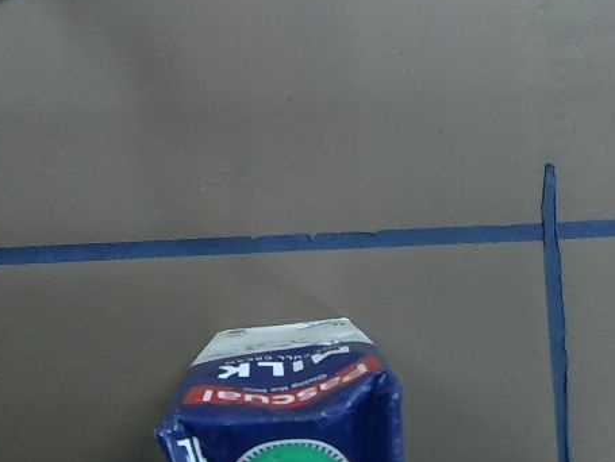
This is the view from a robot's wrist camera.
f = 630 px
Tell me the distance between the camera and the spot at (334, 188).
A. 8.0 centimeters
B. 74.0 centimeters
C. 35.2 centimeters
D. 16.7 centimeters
C.
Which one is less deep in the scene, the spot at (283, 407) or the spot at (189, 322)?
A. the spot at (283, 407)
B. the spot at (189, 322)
A.
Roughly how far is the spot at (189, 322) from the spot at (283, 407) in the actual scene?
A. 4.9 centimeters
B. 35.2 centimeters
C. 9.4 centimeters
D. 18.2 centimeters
D.
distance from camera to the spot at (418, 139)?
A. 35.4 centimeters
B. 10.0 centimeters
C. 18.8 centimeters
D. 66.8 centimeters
A.
